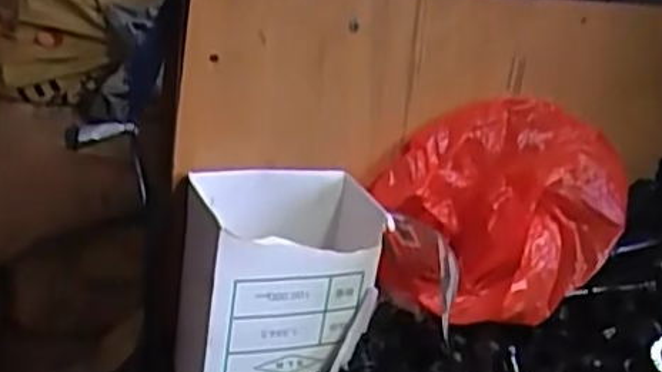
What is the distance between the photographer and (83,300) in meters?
1.036

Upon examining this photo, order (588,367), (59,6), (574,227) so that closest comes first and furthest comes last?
(588,367) < (574,227) < (59,6)

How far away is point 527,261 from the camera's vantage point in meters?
0.564

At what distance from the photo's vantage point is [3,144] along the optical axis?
1.037 m

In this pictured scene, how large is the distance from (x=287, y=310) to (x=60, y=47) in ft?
1.958

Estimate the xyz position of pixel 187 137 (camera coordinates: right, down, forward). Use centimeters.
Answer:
(-10.6, -3.6, 62.0)

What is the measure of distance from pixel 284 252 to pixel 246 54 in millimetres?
132

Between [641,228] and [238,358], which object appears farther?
[641,228]

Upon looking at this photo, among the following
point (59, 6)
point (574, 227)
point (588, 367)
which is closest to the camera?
point (588, 367)

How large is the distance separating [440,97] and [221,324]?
0.258 meters

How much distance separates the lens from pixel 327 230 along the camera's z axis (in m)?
0.616

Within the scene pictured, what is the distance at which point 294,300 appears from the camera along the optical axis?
55.2 centimetres

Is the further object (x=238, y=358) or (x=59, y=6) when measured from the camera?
(x=59, y=6)

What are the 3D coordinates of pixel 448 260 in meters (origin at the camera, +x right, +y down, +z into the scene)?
(0.075, 0.048, 0.536)

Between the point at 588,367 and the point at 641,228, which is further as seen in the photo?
the point at 641,228

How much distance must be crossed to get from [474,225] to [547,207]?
0.054 m

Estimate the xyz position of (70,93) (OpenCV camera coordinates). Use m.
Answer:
(-0.320, -0.114, 1.027)

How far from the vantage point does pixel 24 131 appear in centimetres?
102.8

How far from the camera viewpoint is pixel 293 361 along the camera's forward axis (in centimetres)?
56.8

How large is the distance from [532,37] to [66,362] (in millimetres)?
725

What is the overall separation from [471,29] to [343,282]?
22.2 centimetres

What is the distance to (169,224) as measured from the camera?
3.277ft

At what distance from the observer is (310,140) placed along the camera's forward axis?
0.641 m
